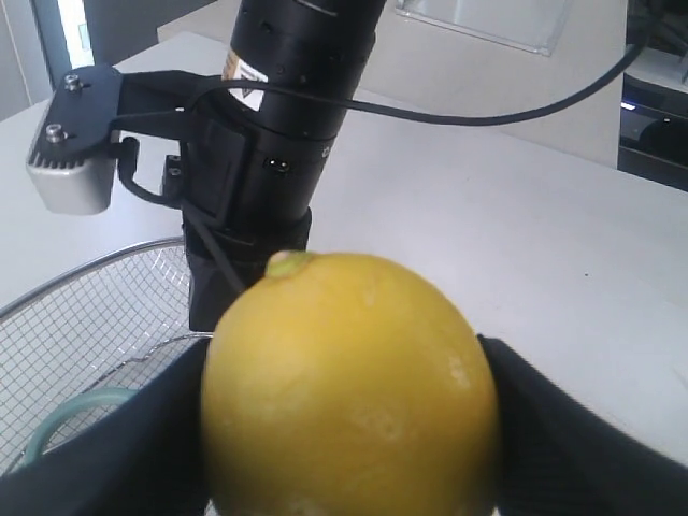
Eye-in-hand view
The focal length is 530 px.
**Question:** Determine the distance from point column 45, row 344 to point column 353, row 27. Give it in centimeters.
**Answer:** 30.1 centimeters

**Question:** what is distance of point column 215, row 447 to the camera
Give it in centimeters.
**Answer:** 8.7 centimeters

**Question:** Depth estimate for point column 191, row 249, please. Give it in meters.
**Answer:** 0.274 meters

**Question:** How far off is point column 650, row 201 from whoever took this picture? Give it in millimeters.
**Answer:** 636 millimeters

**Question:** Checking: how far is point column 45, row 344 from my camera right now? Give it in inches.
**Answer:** 14.4 inches

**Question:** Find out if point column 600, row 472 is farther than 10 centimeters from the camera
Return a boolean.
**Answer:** False

